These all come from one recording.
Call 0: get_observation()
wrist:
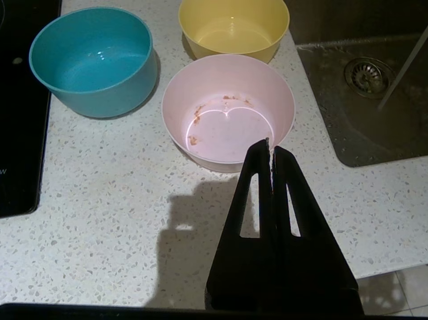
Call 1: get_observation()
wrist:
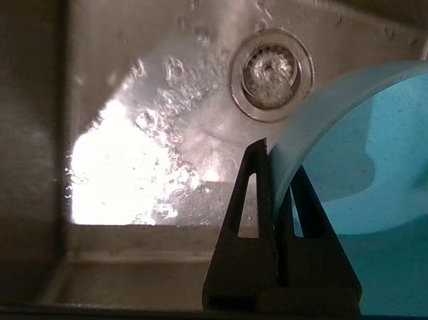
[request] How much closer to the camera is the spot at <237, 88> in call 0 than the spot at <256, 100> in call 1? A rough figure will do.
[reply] 0.09 metres.
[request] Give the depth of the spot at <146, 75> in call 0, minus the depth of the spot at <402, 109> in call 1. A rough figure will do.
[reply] 0.15 metres.
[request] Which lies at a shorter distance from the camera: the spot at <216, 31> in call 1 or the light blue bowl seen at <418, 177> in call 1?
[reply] The light blue bowl seen at <418, 177> in call 1.
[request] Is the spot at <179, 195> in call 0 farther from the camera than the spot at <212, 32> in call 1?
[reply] Nope.
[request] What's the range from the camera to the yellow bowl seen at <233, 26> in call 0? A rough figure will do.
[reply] 0.37 metres.
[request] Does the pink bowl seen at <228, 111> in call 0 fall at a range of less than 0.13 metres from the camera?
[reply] Nope.
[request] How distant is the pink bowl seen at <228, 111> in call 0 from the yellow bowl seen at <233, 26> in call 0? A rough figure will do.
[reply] 0.13 metres.
